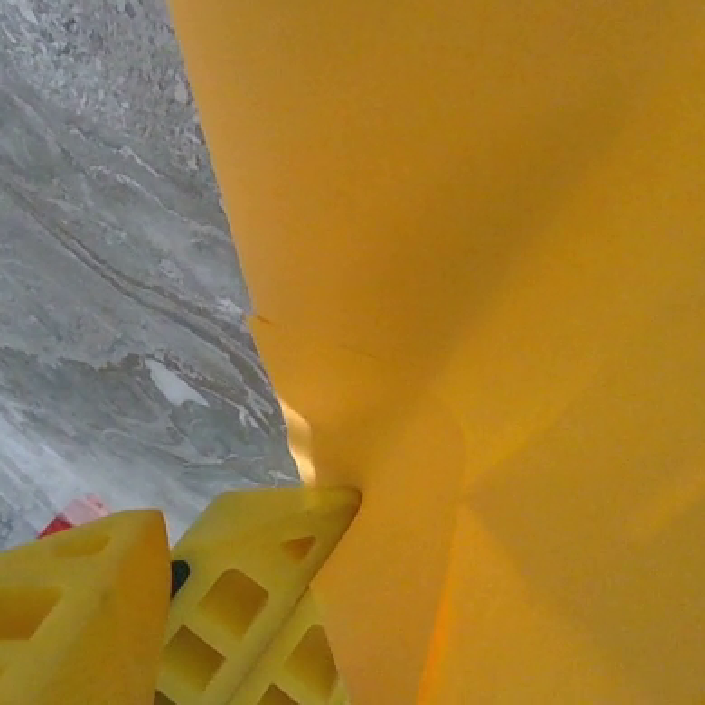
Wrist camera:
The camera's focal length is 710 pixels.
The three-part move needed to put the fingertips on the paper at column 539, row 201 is 2 cm to the right, 5 cm up and 0 cm forward.
